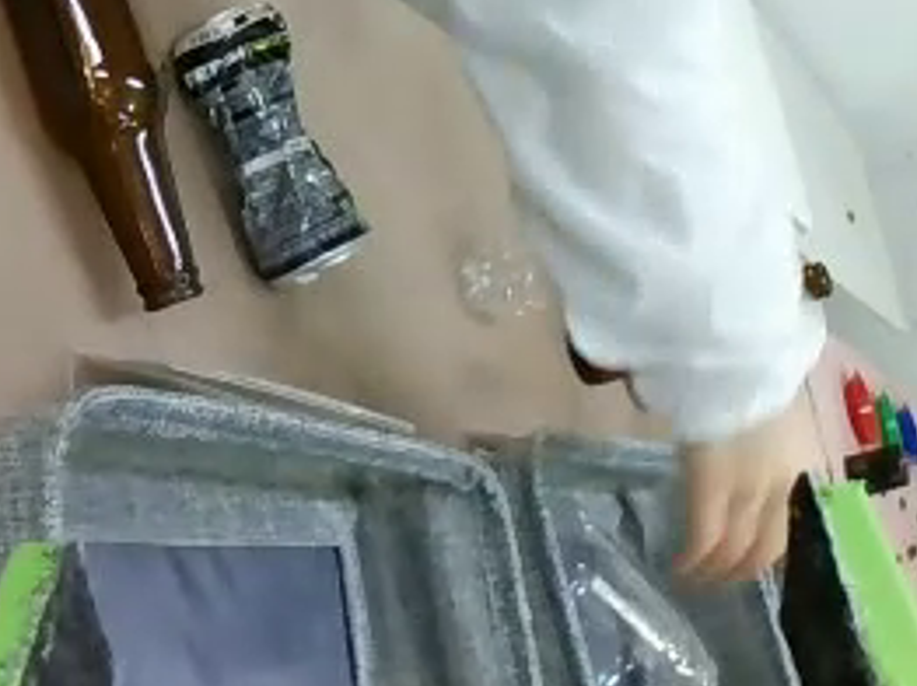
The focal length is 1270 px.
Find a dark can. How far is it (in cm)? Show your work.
Pixel: (267, 148)
Opposite edges: (217, 19), (319, 272)
Size in the image = sqrt((319 - 217)^2 + (272 - 19)^2) = 273 px
Physical size: about 12.7 cm
Depth = focal length * physical size / size in the image = 1270 * 12.7 / 273 = 59.1 cm
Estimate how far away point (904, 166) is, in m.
3.409
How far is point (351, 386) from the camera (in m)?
0.652
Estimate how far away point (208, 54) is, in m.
0.582
